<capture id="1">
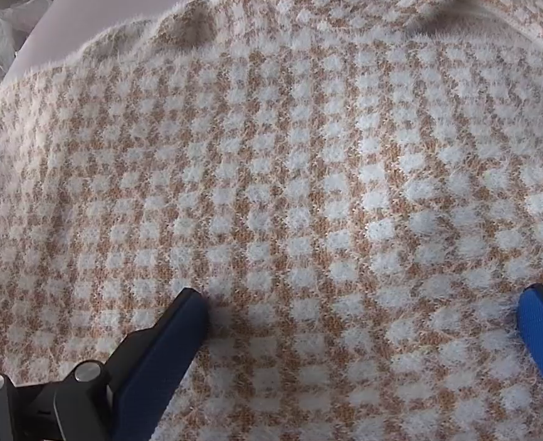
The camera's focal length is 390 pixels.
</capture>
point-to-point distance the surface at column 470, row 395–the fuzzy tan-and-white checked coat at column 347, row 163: 8.6 centimeters
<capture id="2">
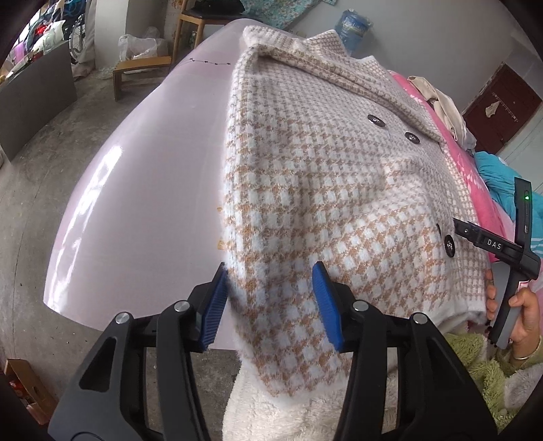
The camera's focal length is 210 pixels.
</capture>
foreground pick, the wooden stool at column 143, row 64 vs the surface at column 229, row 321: the surface at column 229, row 321
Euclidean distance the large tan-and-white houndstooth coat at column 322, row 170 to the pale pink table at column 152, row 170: 12.5 centimeters
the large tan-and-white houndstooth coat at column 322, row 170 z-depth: 15.6 centimeters
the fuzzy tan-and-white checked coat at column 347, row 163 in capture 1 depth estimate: 13.1 centimeters
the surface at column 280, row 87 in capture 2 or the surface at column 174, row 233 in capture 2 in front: the surface at column 174, row 233 in capture 2
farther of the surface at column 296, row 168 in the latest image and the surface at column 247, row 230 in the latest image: the surface at column 296, row 168 in the latest image
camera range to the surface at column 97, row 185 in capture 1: 14.6 centimeters
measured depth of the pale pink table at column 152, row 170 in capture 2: 12.2 centimeters
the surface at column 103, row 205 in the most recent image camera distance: 10.3 centimeters
